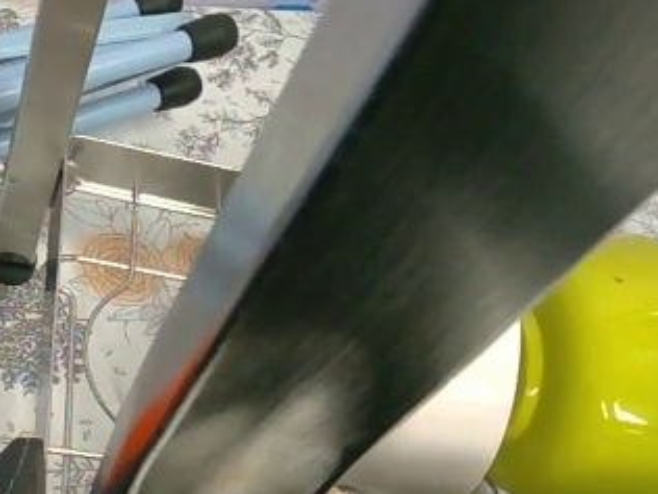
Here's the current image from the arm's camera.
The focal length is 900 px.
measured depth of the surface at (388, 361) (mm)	70
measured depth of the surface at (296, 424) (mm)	74
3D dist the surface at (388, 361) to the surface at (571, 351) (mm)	258
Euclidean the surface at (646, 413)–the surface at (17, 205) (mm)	234
